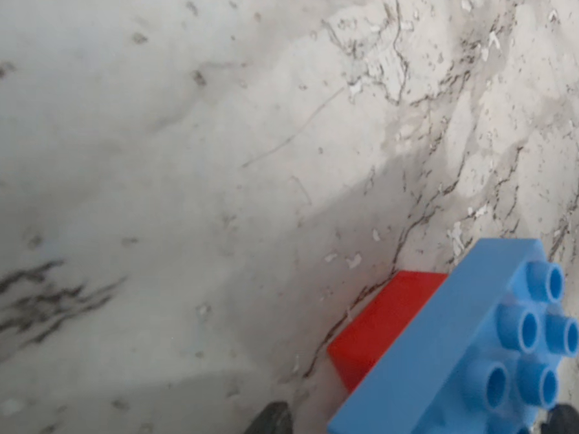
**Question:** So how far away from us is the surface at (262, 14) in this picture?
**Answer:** 0.108 metres

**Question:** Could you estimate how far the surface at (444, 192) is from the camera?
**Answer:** 0.141 metres

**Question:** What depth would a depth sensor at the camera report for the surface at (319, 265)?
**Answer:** 0.115 metres

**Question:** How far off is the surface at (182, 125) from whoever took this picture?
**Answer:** 0.099 metres

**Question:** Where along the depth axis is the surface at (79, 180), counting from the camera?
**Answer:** 0.091 metres

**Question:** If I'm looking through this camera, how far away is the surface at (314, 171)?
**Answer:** 0.115 metres

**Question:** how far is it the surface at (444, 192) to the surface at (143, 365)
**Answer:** 0.096 metres

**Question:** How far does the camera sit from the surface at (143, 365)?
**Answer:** 0.096 metres

